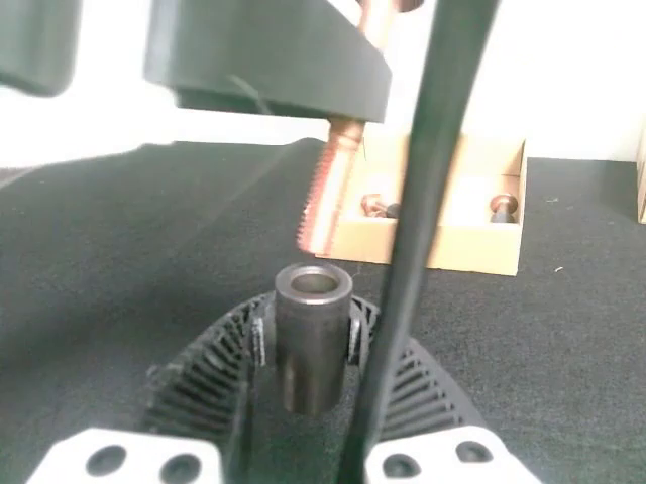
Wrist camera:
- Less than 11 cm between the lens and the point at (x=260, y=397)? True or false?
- False
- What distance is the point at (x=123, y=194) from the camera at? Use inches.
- 21.4 in
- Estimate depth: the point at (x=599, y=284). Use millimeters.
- 296 mm
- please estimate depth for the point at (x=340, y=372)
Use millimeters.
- 119 mm
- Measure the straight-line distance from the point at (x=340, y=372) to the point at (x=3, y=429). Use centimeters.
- 27.5 cm
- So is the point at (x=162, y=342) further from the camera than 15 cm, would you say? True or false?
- True
